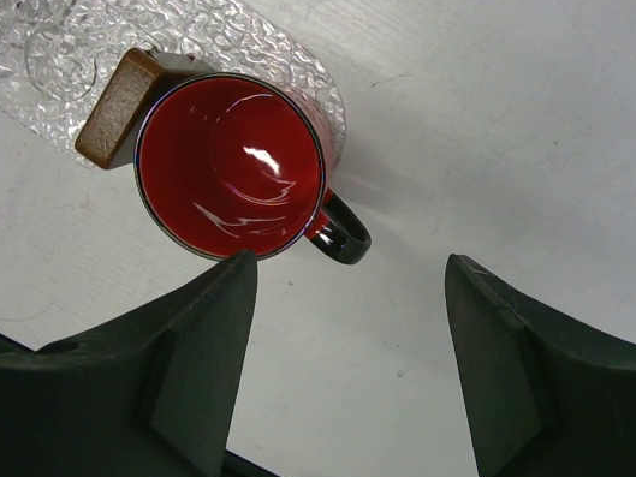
the tray at <48, 15> depth along approach from fingertips: 19.0 centimeters
the tray at <48, 15> lateral side relative to the gripper: left
